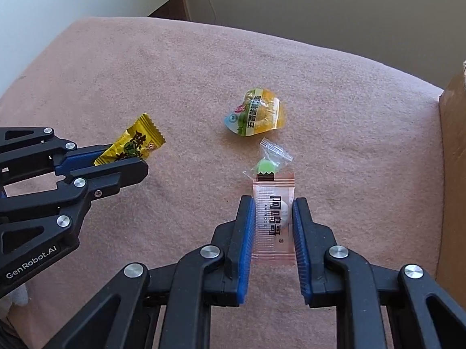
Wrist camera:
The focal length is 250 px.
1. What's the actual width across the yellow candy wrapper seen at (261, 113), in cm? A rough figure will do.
Looks like 4 centimetres.
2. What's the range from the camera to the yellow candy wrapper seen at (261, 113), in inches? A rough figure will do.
7 inches, roughly.
